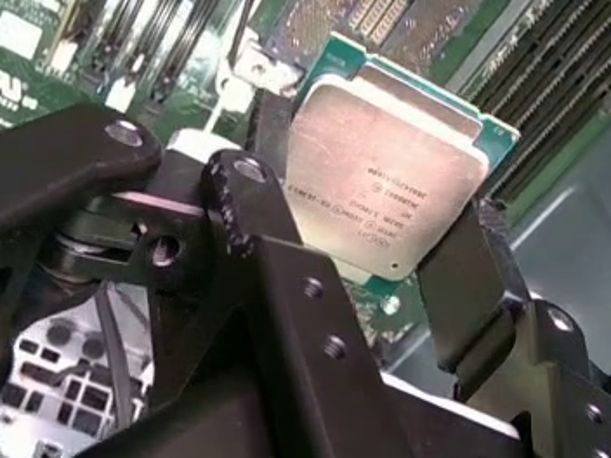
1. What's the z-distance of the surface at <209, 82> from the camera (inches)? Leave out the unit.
9.0
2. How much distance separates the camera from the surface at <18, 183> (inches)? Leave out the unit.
3.3
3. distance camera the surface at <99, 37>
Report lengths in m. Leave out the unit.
0.215
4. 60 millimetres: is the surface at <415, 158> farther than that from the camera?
yep
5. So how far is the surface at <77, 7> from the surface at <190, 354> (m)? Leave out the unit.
0.135
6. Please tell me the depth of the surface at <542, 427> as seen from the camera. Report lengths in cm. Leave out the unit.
9.2
